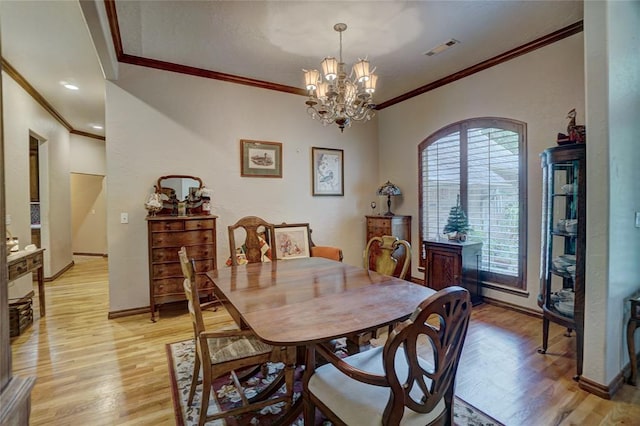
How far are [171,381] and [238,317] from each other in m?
1.14

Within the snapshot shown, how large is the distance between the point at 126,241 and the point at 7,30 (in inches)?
92.2

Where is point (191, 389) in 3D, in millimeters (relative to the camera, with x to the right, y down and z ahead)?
(-834, 1146, 2012)

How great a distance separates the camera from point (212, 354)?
1777mm

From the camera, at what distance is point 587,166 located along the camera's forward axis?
219cm

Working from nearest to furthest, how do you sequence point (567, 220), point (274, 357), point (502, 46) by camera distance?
point (274, 357) → point (567, 220) → point (502, 46)

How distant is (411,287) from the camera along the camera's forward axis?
2.03 m

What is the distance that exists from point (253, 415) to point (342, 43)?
11.4ft

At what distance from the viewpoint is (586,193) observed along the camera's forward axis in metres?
2.26

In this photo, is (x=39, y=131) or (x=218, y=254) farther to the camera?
(x=39, y=131)

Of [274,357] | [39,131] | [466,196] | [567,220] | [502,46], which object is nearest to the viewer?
[274,357]

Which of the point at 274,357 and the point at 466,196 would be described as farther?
the point at 466,196

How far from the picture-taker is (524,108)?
3.55m

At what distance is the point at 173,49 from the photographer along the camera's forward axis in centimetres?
348

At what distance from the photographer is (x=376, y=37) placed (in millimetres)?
3227

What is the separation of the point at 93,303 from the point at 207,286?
178 centimetres

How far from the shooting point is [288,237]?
4.44m

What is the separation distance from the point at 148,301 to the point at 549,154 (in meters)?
4.53

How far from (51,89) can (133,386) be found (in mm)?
4711

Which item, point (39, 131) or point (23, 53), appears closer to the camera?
point (23, 53)

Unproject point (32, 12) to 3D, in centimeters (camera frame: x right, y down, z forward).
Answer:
(-257, -179, 277)

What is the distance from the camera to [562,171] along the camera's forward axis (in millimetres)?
2686

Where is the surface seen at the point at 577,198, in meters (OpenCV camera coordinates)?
(2.05, -0.12, 2.47)
